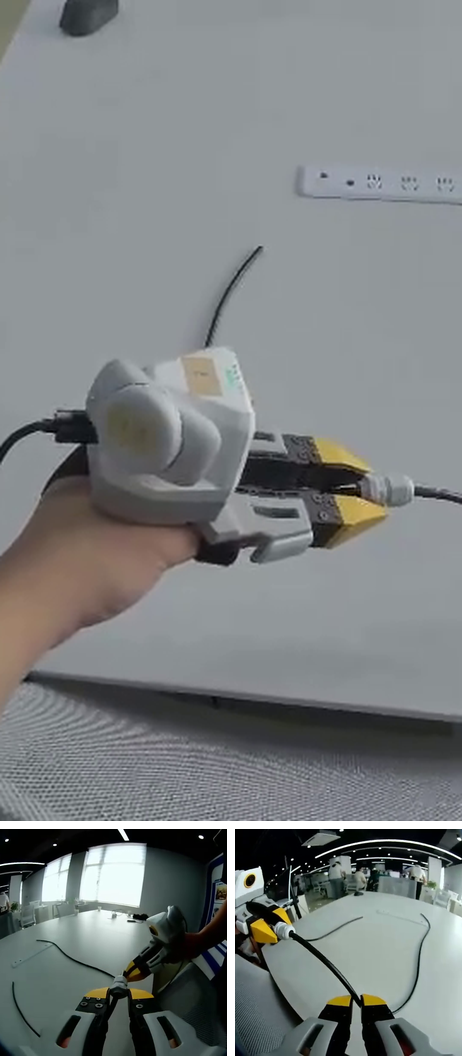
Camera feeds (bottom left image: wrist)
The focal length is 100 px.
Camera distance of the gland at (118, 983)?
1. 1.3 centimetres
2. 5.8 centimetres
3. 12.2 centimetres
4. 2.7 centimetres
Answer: 3
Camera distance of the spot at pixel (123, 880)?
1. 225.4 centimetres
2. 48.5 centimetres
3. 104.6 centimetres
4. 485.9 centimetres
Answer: 1
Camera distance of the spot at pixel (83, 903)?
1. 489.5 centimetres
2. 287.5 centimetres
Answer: 2
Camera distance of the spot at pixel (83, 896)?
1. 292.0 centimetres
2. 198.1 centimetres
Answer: 1
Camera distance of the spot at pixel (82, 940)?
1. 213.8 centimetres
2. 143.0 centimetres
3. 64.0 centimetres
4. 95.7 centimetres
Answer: 3
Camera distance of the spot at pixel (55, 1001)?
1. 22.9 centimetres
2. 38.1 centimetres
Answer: 1
